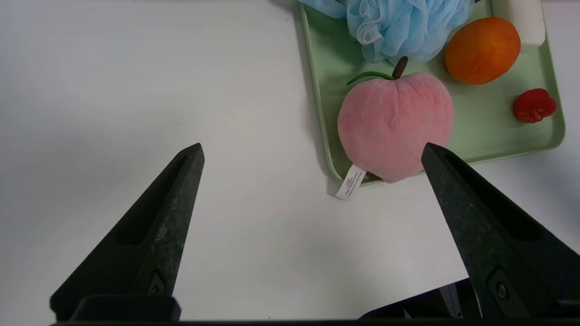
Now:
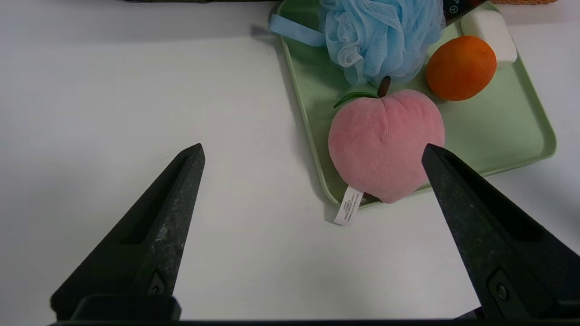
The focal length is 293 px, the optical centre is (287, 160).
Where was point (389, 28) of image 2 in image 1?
[414, 8]
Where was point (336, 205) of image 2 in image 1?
[339, 181]
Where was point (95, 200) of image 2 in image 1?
[113, 160]
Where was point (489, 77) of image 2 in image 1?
[510, 63]
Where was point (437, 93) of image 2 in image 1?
[453, 75]
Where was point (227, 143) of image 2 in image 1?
[239, 113]
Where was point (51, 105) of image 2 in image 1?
[68, 64]
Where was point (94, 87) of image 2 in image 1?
[109, 46]
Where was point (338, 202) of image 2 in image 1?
[341, 178]
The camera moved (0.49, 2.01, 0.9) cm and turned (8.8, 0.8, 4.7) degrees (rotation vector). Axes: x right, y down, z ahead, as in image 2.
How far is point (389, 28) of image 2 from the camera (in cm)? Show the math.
In image 1: (414, 8)
Lens distortion: small
With the camera's turn undone = (414, 8) rotated by (-8.8, -0.8, -4.7) degrees = (391, 53)
Shift in y = 53 − 28 = 25 px
Pixels from centre = 53 − 160 = -107 px
Depth = (focal length × move down − pixels from centre × move ahead) ÷ shift = (293 × 2.01 − (-107) × 0.9) ÷ 25 = (588.93 − (-96.3)) ÷ 25 = 685.23 ÷ 25 = 27.4 cm
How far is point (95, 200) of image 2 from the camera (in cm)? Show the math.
In image 1: (113, 160)
Lens distortion: small
With the camera's turn undone = (113, 160) rotated by (-8.8, -0.8, -4.7) degrees = (107, 220)
Shift in y = 220 − 200 = 20 px
Pixels from centre = 220 − 160 = 60 px
Depth = (focal length × move down − pixels from centre × move ahead) ÷ shift = (293 × 2.01 − 60 × 0.9) ÷ 20 = (588.93 − 54) ÷ 20 = 534.93 ÷ 20 = 26.7 cm
